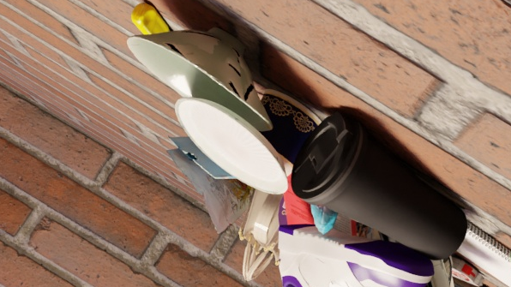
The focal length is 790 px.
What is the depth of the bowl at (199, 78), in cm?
84.4
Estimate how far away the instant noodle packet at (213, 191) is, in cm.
127.8
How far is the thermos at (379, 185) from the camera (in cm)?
90.3
